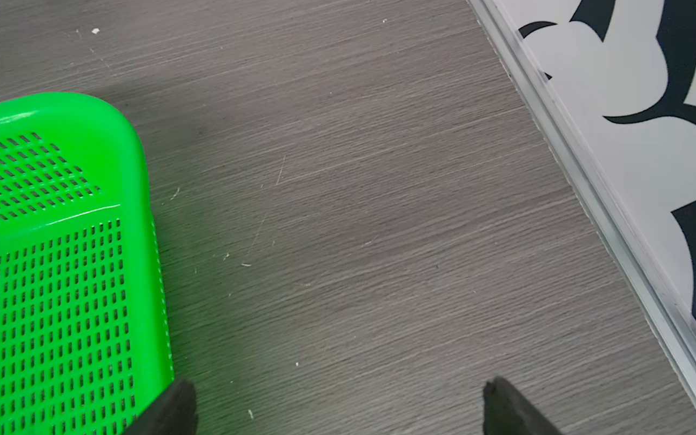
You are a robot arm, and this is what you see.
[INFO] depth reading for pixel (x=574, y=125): 15 in
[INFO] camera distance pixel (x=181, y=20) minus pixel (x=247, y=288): 3 in
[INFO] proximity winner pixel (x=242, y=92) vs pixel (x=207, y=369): pixel (x=207, y=369)
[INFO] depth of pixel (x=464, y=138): 13 in
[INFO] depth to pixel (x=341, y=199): 12 in
